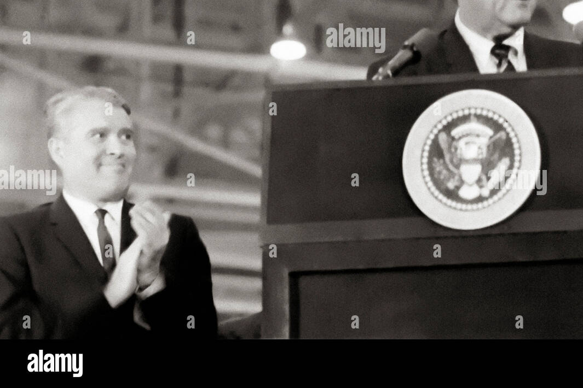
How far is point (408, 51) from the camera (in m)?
5.14
